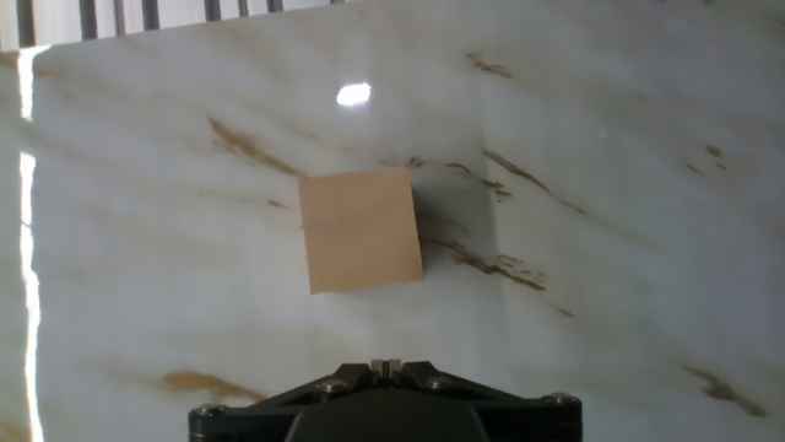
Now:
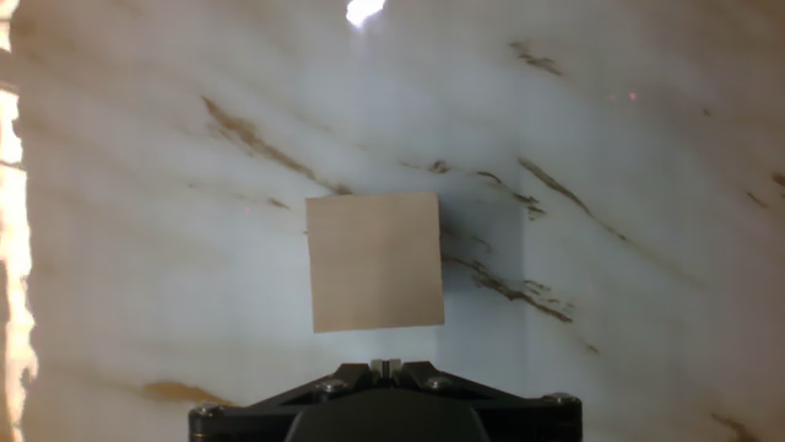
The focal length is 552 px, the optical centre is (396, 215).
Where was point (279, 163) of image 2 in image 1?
[274, 169]
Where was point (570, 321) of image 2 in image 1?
[543, 289]
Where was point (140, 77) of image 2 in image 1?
[152, 105]
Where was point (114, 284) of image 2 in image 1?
[133, 286]
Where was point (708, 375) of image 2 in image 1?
[673, 329]
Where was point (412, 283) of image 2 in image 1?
[394, 247]
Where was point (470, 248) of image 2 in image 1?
[447, 231]
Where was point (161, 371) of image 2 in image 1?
[176, 363]
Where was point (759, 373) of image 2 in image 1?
[720, 325]
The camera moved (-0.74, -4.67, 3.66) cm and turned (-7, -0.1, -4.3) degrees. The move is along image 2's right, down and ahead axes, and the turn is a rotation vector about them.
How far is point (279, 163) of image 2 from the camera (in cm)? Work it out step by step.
Match in image 1: (274, 169)
Lens distortion: small
Without the rotation = (274, 169) rotated by (7, 0.1, 4.3) degrees = (279, 91)
Disparity in y = 91 - 163 = -72 px
Pixels from centre = 91 - 215 = -124 px
Depth = (focal length × move down - pixels from centre × move ahead) / disparity = (552 × (-4.67) - (-124) × 3.66) / (-72) = (-2577.84 - (-453.84)) / (-72) = -2124 / (-72) = 29.5 cm
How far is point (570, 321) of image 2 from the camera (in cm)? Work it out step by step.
Match in image 1: (543, 289)
Lens distortion: small
Without the rotation = (543, 289) rotated by (7, 0.1, 4.3) degrees = (539, 232)
Disparity in y = 232 - 321 = -89 px
Pixels from centre = 232 - 215 = 17 px
Depth = (focal length × move down - pixels from centre × move ahead) / disparity = (552 × (-4.67) - 17 × 3.66) / (-89) = (-2577.84 - 62.22) / (-89) = -2640.06 / (-89) = 29.7 cm
